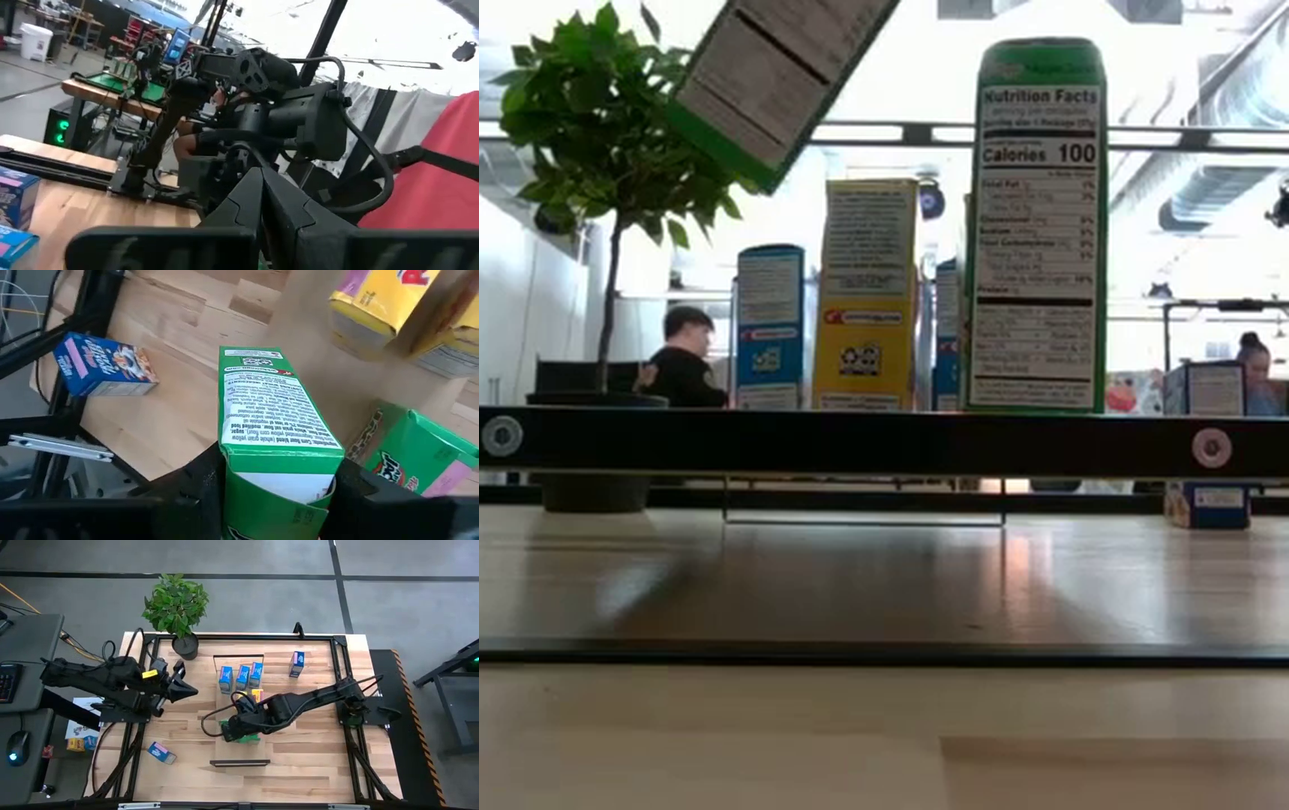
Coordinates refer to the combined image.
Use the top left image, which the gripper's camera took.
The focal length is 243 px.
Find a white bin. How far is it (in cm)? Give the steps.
Position in the image: (35, 41)
Opposite edges: (30, 59), (38, 26)
Span in the image = √((38 - 30)² + (59 - 26)²) = 34 px
Actual span ≈ 59.9 cm
Depth = focal length · actual span / span in the image = 243 · 59.9 / 34 = 428.1 cm
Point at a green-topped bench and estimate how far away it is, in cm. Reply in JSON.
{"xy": [153, 92], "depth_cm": 193.2}
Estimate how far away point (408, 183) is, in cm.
203.9
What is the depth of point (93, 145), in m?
2.275
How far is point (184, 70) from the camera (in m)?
0.479
